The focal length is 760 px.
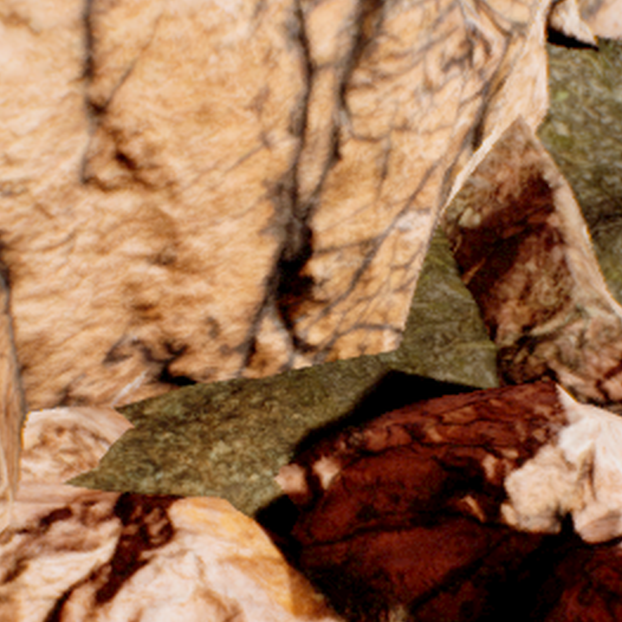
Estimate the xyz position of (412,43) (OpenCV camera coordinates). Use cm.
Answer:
(186, -471, 1419)

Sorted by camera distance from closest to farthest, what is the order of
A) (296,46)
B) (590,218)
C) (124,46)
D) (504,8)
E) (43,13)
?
(43,13), (124,46), (296,46), (504,8), (590,218)

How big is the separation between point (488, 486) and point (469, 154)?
888cm

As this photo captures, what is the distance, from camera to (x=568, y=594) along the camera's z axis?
1295 centimetres

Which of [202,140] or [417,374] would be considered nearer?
[202,140]

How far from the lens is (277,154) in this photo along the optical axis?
14.3m

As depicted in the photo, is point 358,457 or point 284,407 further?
point 284,407

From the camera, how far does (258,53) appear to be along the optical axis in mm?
12746

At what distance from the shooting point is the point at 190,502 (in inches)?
616

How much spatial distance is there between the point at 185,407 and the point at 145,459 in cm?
202

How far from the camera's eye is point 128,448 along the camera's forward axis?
1657cm

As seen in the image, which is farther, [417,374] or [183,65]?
[417,374]

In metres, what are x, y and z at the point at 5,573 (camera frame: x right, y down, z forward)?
(-5.28, 4.60, 12.93)

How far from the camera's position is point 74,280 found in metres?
13.8

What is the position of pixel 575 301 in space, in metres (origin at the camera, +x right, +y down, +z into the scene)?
(7.90, -0.19, 22.32)

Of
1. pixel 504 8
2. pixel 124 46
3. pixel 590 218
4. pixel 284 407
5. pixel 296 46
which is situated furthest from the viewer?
pixel 590 218

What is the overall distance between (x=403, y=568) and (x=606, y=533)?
450 centimetres

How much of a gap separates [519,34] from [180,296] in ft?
30.7

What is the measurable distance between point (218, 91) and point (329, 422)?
29.0ft

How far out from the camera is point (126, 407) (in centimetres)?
1769

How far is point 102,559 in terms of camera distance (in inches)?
539

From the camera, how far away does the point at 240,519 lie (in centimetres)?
1601

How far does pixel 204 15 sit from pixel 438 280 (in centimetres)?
1369
